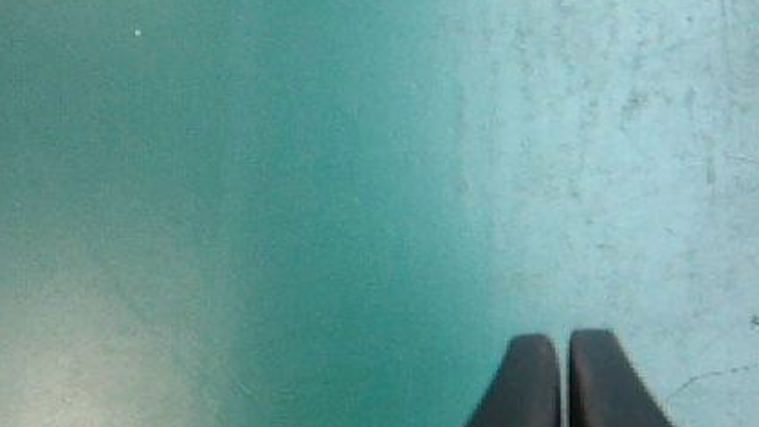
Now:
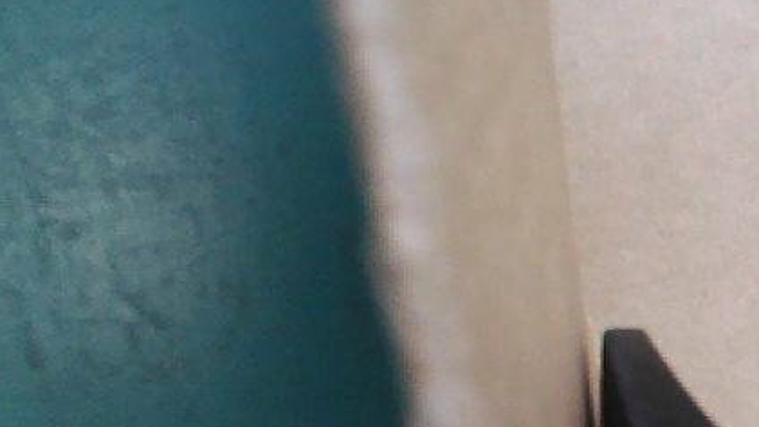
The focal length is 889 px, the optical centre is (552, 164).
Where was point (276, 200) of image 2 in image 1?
out of view
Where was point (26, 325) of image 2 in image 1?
[711, 157]
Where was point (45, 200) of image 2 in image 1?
[734, 91]
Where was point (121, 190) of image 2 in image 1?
out of view
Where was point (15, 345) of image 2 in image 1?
[703, 167]
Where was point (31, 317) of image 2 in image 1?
[714, 153]
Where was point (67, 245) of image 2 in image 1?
[740, 116]
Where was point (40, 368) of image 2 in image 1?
[713, 183]
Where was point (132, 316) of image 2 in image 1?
out of view
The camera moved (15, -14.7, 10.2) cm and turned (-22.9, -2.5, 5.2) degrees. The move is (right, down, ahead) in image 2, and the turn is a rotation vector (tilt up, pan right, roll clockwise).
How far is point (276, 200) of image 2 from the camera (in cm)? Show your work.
Match in image 1: out of view, so can't triangulate
Depth by eye ≈ 15.6 cm
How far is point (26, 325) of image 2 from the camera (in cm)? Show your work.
Match in image 1: (711, 157)
Lens distortion: small
Without the rotation = (711, 157) rotated by (22.9, 2.5, -5.2) degrees = (750, -240)
Parallax in x = 750 − 26 = 724 px
Pixels from centre = 750 − 552 = 198 px
Depth = (focal length × move right − pixels from centre × move ahead) / parallax = (889 × 15 − 198 × 10.2) / 724 = (13335 − 2019.6) / 724 = 11315.4 / 724 = 15.6 cm
